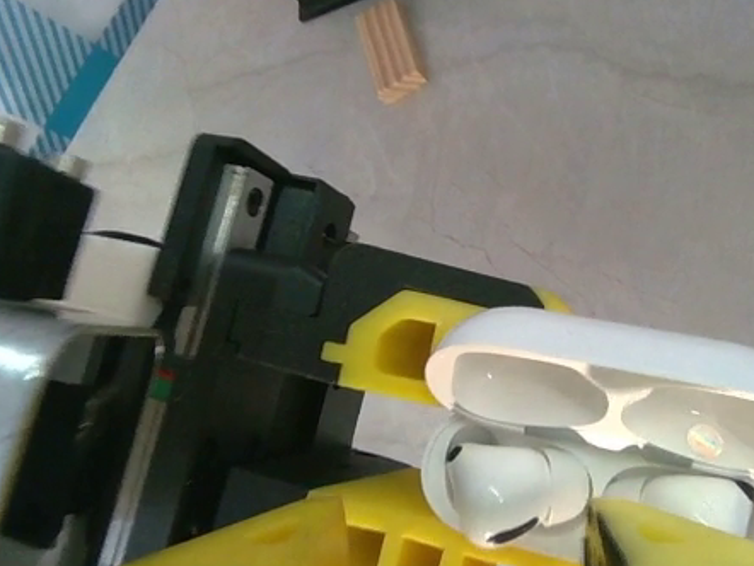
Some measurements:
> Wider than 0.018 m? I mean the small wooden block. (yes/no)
Yes
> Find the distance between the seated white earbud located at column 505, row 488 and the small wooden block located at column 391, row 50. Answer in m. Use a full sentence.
The direct distance between the seated white earbud and the small wooden block works out to 0.338 m.
